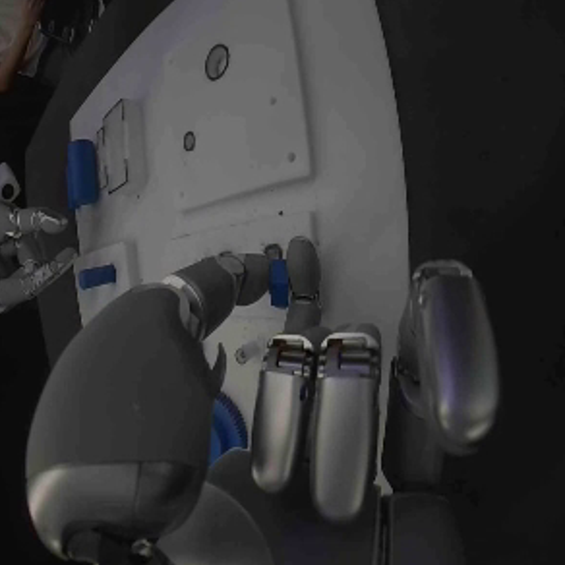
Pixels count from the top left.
Query: What's the depth of the board at (258, 89) in this frame?
(A) 16 cm (B) 10 cm
Result: (A)
Query: Which of pixel (355, 28) and pixel (192, 128) is the camera farther from?
(A) pixel (355, 28) (B) pixel (192, 128)
Result: (B)
Query: How far would I have to move to get from pixel (273, 35) to the board at (258, 89) in a straight line?
(A) 2 cm (B) 1 cm (C) 3 cm
Result: (C)
Query: Can you measure pixel (169, 186) to pixel (250, 37)?
(A) 22 cm (B) 40 cm (C) 12 cm
Result: (C)
Query: distance camera pixel (250, 37)
(A) 8 cm (B) 16 cm (C) 4 cm
Result: (B)
Query: the camera and pixel (169, 186) less than 40 cm apart?
(A) Yes (B) No
Result: (A)
Query: dist pixel (252, 128) to pixel (266, 74)?
(A) 3 cm (B) 5 cm
Result: (A)
Query: So how far away from us is pixel (266, 74) in this picture?
(A) 11 cm (B) 15 cm (C) 22 cm
Result: (B)
